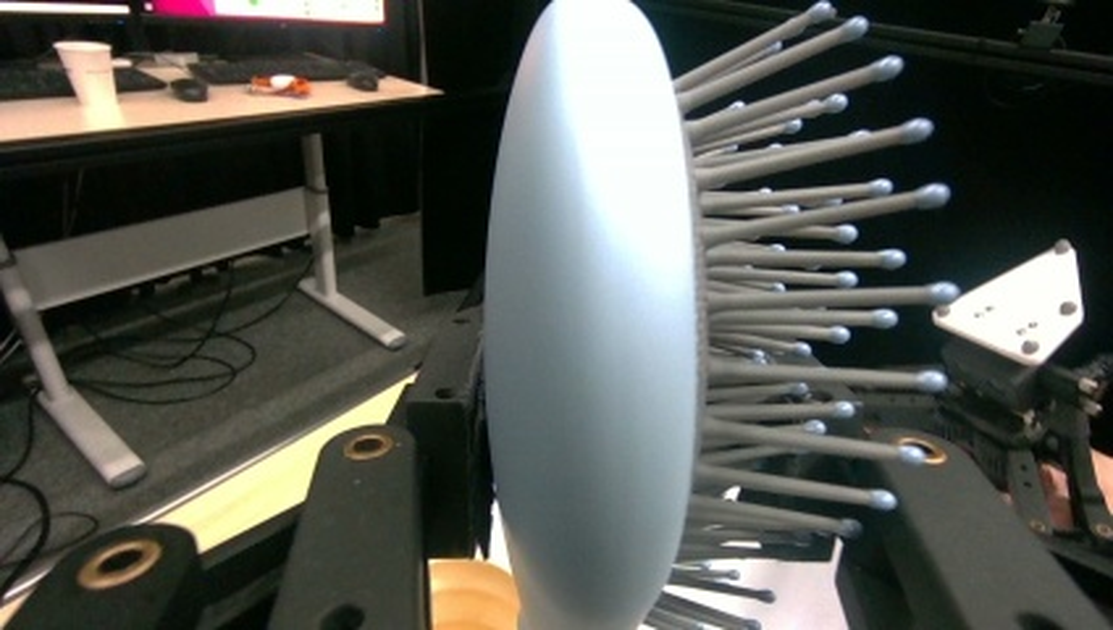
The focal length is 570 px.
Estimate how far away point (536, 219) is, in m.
0.058
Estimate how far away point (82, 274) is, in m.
1.325
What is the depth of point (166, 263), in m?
1.474
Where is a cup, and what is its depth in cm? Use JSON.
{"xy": [87, 56], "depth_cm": 92.2}
